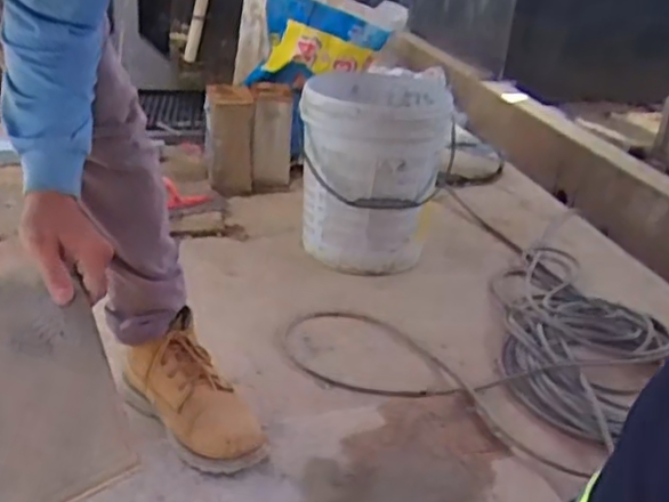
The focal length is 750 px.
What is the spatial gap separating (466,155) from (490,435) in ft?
3.860

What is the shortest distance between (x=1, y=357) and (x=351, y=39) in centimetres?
152.9

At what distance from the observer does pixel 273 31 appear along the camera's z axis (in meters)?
2.191

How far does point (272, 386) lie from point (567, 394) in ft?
1.522

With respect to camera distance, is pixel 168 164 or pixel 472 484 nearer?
pixel 472 484

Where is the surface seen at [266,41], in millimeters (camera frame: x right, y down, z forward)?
(-187, -575, 2057)

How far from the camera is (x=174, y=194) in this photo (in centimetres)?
168.8

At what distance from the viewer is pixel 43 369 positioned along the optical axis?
2.100ft

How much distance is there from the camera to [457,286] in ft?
5.046

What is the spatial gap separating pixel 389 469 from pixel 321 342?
1.107 ft

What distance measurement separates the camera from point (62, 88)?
0.745m

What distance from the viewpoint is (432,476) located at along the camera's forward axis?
976mm

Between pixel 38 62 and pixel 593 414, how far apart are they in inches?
35.70

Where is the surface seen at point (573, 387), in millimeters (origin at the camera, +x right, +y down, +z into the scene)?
(382, 218, 1199)

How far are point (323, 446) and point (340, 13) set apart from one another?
131.8 cm

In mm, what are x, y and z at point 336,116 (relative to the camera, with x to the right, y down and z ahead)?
(3, -244, 1364)

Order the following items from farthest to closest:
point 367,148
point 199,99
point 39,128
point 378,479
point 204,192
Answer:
point 199,99
point 204,192
point 367,148
point 378,479
point 39,128

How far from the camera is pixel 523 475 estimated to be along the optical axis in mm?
1011

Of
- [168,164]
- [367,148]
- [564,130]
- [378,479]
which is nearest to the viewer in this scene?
[378,479]

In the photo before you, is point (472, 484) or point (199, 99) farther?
point (199, 99)

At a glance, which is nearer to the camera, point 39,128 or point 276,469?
point 39,128

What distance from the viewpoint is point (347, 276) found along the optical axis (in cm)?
149.7
